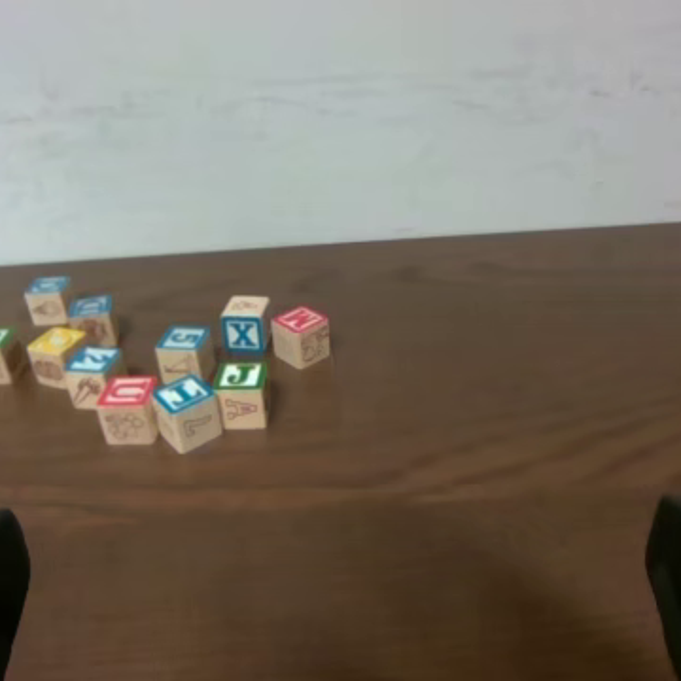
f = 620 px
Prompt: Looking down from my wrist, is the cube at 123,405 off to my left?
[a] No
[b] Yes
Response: b

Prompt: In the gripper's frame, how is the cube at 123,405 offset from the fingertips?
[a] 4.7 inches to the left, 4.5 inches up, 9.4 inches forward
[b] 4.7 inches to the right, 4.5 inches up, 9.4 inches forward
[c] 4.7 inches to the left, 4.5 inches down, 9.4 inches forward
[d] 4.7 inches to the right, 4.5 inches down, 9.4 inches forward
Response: c

